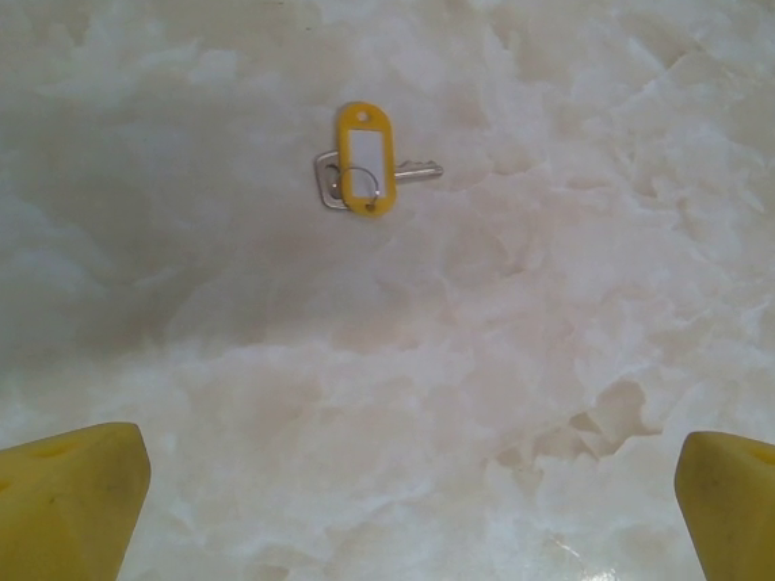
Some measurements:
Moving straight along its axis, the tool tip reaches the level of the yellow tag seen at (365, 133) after 149mm.
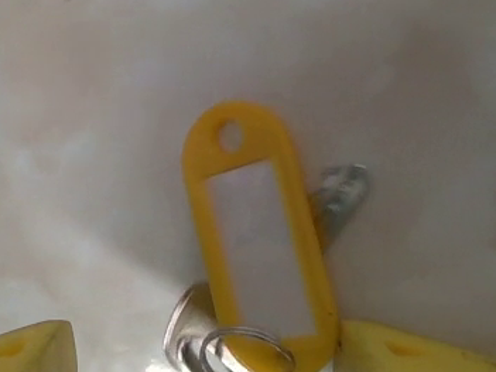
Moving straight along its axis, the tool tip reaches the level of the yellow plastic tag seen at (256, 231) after 13mm.
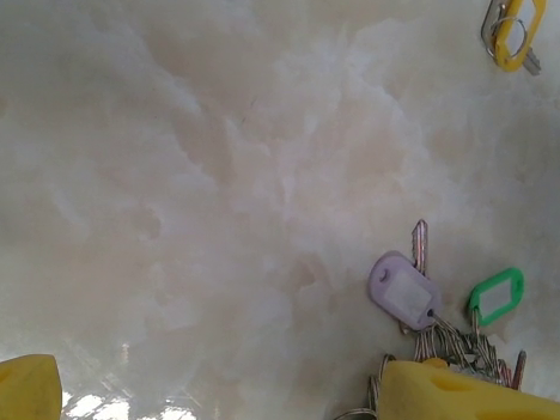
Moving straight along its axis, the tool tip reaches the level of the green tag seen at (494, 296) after 131mm.
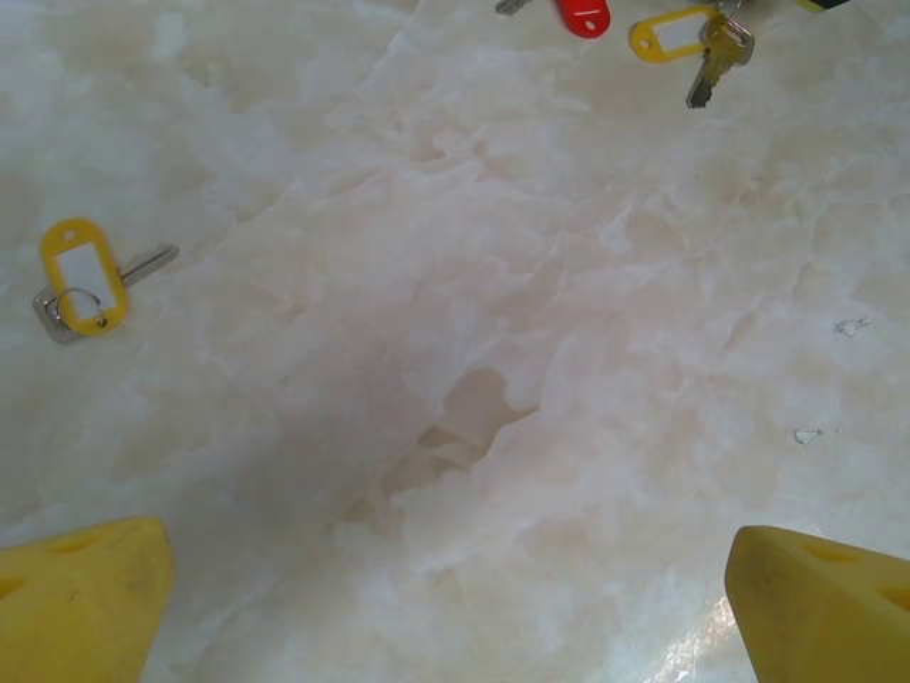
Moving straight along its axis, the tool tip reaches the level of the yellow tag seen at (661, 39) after 224mm.
